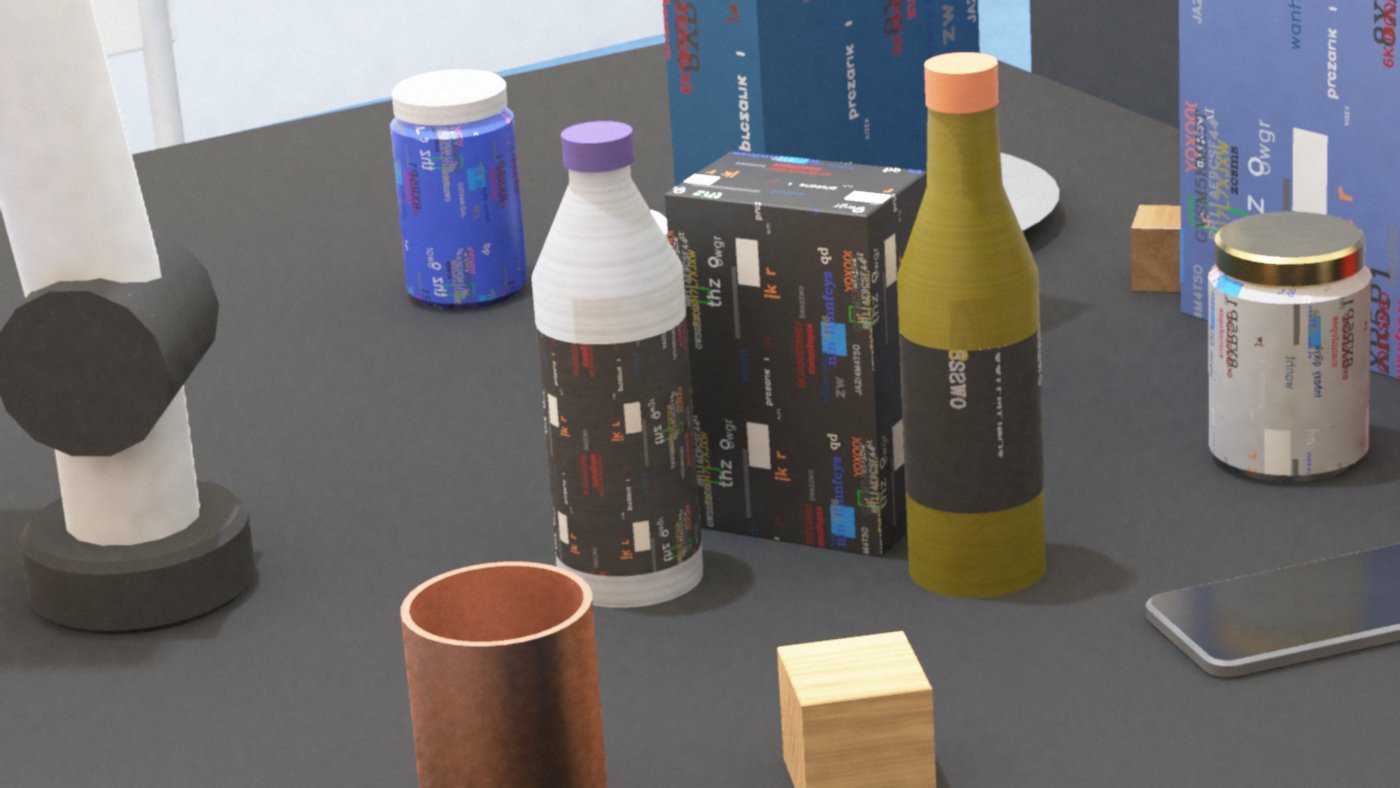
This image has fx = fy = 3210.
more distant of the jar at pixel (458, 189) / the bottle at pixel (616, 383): the jar
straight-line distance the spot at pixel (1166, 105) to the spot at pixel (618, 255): 1.0 m
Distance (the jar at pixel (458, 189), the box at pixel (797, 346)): 0.4 m
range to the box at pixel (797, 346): 1.4 m
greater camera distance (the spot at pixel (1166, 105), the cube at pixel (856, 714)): the spot at pixel (1166, 105)
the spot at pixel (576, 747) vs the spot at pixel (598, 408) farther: the spot at pixel (598, 408)
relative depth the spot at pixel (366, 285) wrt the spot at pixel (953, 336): 0.5 m
